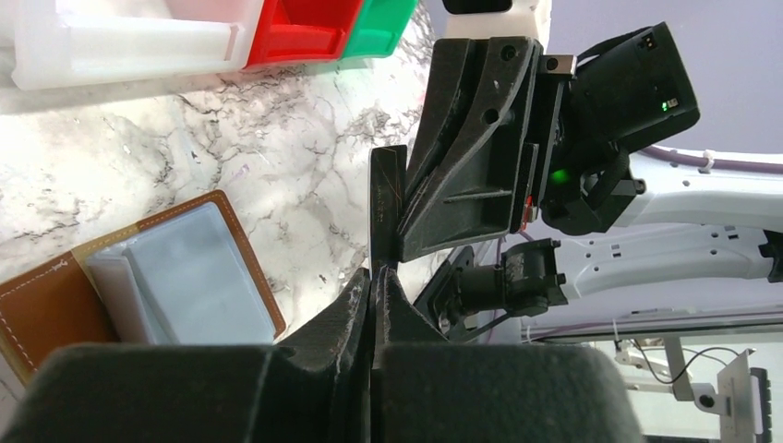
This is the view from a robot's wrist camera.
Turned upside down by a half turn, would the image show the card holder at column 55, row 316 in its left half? No.
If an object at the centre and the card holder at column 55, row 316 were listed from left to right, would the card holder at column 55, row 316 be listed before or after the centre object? Before.
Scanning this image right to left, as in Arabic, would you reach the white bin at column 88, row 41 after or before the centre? After.
